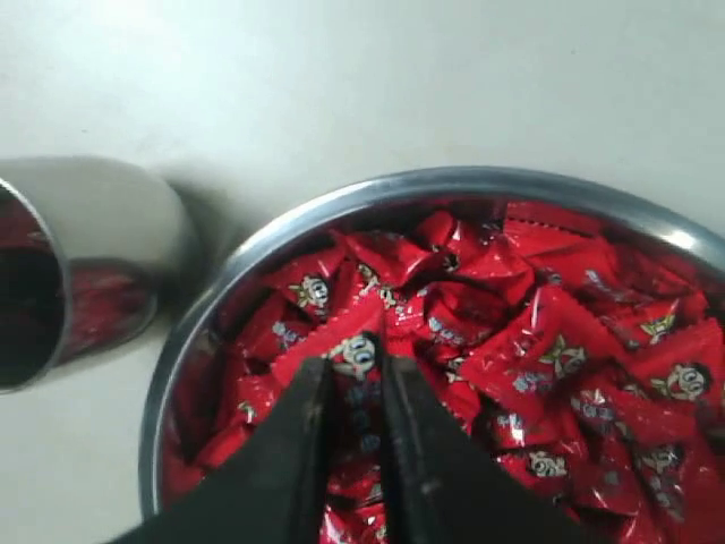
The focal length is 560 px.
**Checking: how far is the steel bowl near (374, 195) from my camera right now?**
The range from the camera to the steel bowl near (374, 195) is 16.2 cm.

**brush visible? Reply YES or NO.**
NO

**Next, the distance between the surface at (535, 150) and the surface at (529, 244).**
The distance separating the surface at (535, 150) and the surface at (529, 244) is roughly 3.4 cm.

